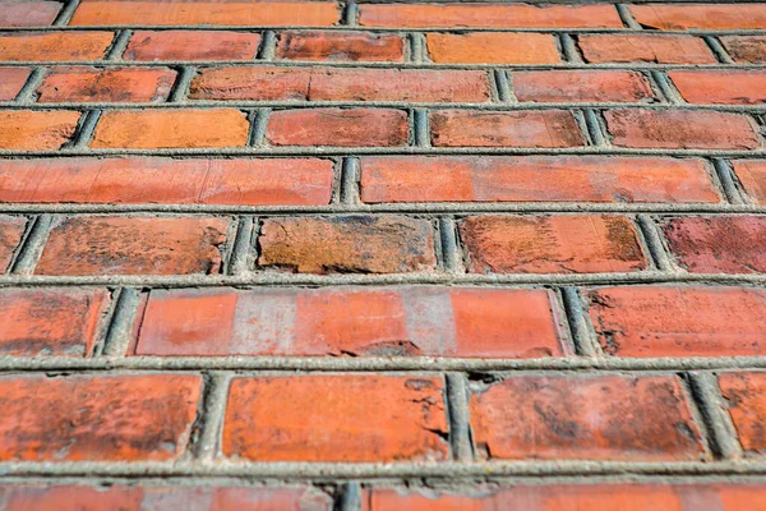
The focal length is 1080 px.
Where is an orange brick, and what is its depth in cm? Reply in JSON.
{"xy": [585, 418], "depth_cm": 58.6}
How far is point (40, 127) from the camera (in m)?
0.733
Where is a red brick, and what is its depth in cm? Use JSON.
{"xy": [349, 322], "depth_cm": 62.1}
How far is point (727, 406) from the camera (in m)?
0.592
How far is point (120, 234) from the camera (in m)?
0.664
